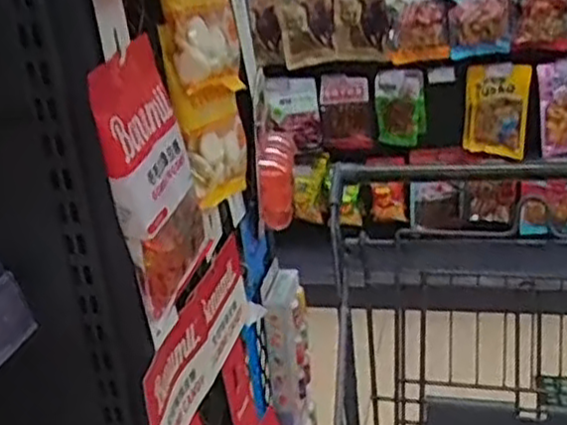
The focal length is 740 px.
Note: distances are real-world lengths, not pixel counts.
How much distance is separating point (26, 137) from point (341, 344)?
0.59 meters

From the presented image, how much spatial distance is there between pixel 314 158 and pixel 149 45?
2.01m

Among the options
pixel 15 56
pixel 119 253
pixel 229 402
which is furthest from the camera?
pixel 229 402

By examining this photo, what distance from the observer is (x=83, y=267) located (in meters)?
0.54

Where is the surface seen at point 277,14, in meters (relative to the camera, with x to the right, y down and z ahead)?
(-0.018, -0.595, 2.235)

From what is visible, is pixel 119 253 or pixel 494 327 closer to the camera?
pixel 119 253

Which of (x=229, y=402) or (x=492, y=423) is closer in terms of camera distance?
(x=229, y=402)

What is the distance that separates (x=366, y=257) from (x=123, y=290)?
1.772 ft

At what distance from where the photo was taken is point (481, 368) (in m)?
0.97

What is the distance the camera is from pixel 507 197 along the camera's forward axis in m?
2.38

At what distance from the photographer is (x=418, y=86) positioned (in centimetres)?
228.7

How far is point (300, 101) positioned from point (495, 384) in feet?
5.09

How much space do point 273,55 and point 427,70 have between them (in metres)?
0.48

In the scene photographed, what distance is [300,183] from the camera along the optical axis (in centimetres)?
237.0

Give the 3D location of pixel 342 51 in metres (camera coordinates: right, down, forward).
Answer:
(0.182, -0.502, 2.322)

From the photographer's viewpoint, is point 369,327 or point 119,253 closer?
point 119,253

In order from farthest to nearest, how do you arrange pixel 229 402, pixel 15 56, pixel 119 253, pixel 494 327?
1. pixel 494 327
2. pixel 229 402
3. pixel 119 253
4. pixel 15 56

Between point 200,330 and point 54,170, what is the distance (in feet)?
0.77

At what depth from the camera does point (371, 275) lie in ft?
3.36

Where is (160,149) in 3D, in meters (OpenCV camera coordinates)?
(-0.091, -0.047, 0.545)

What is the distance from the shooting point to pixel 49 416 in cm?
59.7

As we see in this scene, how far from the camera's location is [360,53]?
2316 millimetres

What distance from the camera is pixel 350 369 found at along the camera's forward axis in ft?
3.29
